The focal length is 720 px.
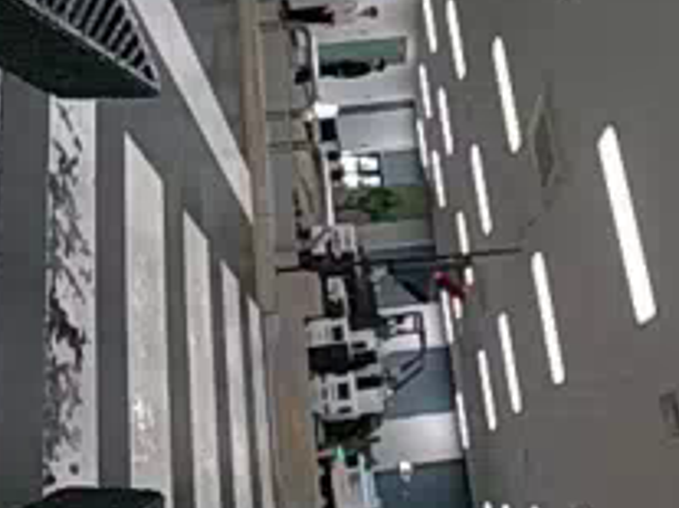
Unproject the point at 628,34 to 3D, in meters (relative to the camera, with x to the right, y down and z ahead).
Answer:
(1.708, -1.302, 4.099)

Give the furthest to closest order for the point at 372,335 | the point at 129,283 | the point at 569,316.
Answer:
the point at 372,335
the point at 569,316
the point at 129,283

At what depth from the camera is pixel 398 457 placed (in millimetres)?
12949

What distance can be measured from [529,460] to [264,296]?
12.892ft

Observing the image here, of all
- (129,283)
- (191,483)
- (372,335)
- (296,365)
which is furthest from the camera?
(372,335)

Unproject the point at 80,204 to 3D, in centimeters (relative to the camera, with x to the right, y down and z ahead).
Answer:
(-97.5, -18.3, 285.2)

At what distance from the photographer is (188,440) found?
3.879m

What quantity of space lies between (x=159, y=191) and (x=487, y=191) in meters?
5.880

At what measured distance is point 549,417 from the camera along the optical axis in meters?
7.008

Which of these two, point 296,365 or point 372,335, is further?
point 372,335

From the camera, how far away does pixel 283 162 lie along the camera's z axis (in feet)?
26.234

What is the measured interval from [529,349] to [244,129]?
12.247ft

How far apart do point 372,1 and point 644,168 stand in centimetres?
842.7

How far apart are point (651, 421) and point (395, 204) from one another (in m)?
8.719

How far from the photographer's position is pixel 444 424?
12.884 meters

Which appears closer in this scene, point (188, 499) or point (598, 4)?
point (188, 499)

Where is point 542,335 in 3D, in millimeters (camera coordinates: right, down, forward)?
(2040, 821, 6932)

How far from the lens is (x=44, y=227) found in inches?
99.63

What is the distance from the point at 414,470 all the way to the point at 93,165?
35.925 ft

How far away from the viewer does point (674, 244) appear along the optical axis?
369.0 cm

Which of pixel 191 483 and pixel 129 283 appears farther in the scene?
pixel 191 483

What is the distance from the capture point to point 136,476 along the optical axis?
3055 mm

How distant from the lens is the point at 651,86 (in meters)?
3.824
